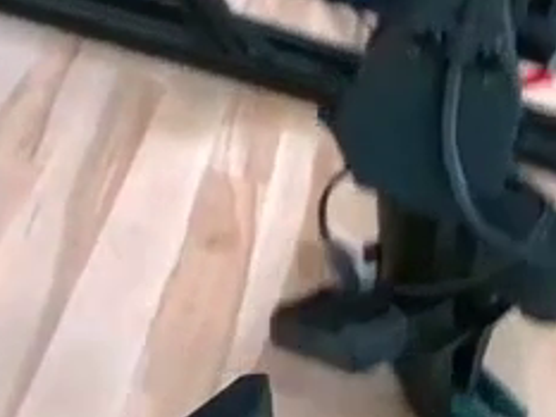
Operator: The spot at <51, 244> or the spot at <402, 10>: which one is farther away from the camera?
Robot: spot at <51, 244>
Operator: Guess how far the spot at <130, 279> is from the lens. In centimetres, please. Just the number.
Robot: 43.5
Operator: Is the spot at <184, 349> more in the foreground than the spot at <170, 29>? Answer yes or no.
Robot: yes
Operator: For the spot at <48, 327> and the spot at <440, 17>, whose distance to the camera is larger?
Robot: spot at <48, 327>
